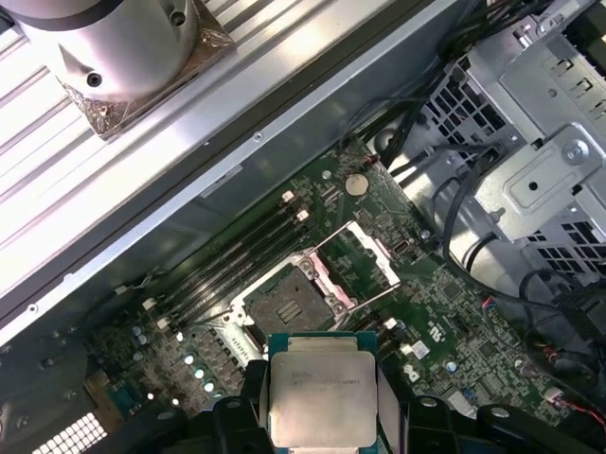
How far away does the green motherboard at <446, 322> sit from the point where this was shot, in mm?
roughly 322 millimetres
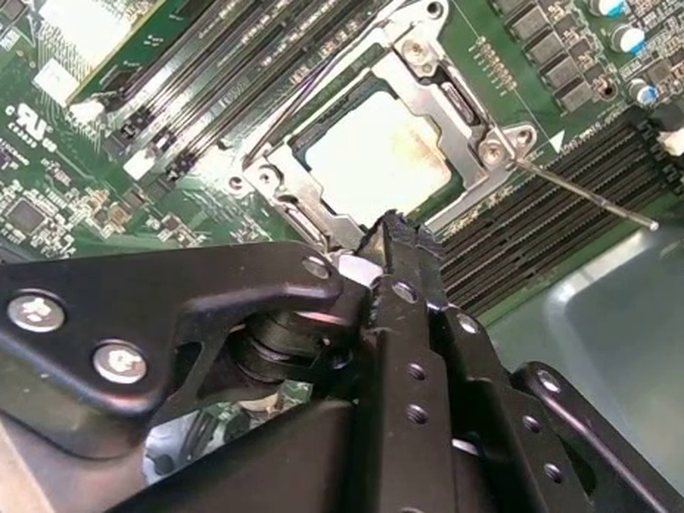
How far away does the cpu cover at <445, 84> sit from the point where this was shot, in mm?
roughly 203 millimetres
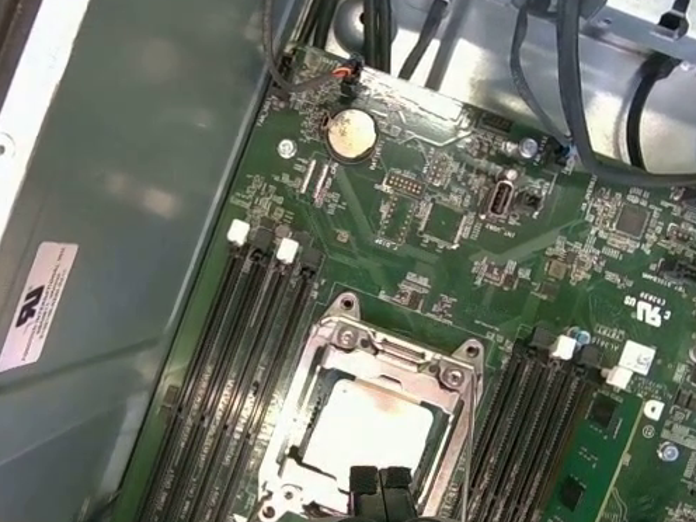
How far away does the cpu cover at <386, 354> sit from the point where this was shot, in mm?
roughly 226 millimetres
